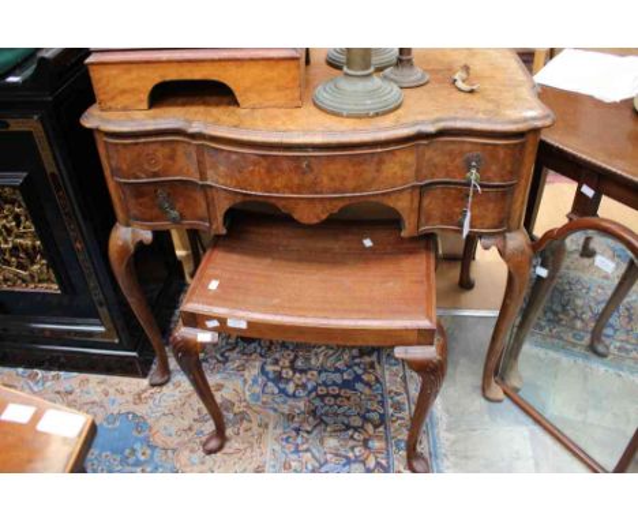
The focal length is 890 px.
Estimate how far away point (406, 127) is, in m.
1.83
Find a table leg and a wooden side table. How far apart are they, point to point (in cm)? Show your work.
Table leg: pixel (510, 303), depth ~ 215.3 cm
Wooden side table: pixel (316, 300), depth ~ 200.9 cm
Difference across the image ~ 46.6 cm
Depth difference = 215.3 - 200.9 = 14.4 cm
Distance = sqrt(difference across the image**2 + depth difference**2) = sqrt(46.6**2 + 14.4**2) = 48.8 cm
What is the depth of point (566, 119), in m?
2.13
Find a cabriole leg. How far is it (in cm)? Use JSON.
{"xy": [427, 392], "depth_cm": 202.6}
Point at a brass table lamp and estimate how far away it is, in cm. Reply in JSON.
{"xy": [357, 89], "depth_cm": 188.8}
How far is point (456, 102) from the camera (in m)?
1.90
